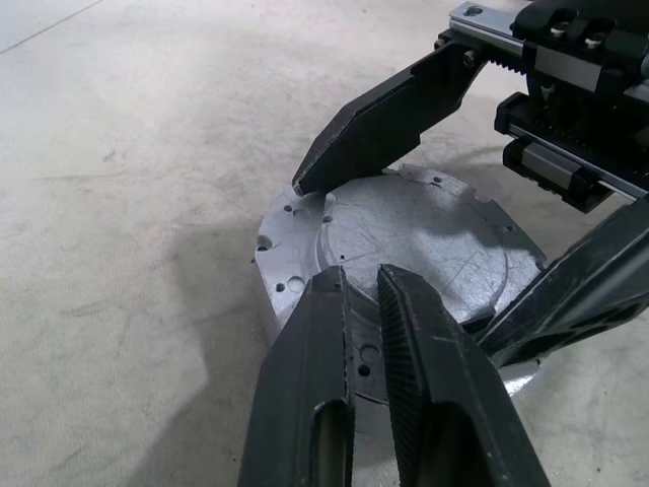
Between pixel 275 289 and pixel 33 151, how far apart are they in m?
0.139

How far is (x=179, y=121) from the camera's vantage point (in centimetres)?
20.1

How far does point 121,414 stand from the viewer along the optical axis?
107 mm

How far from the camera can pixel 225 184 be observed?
0.574 feet

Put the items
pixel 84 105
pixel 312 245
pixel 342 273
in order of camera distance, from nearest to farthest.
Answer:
pixel 342 273 < pixel 312 245 < pixel 84 105

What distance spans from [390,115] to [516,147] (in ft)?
0.142

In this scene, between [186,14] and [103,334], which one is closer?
[103,334]

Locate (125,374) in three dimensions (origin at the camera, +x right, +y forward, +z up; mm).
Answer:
(-58, 115, -37)

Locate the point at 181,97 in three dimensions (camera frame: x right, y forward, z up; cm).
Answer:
(-7.8, 21.5, 8.2)

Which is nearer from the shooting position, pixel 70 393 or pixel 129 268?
pixel 70 393

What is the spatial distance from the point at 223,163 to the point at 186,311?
0.263 ft

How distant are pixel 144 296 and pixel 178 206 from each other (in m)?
0.045

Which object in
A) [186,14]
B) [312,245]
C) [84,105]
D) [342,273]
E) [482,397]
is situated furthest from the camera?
[186,14]

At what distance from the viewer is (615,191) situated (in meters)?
0.112

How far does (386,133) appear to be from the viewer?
13.7 centimetres

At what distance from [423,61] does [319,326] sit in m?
0.101

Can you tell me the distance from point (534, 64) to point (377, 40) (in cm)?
20.2

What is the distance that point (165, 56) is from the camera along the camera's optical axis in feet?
0.792

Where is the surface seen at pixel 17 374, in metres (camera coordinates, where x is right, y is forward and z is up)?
(-0.086, 0.111, -0.035)

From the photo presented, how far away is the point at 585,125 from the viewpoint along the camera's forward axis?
0.116 metres

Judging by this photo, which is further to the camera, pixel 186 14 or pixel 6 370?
pixel 186 14

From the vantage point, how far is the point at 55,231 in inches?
5.72

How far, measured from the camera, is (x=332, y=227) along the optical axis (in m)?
0.123
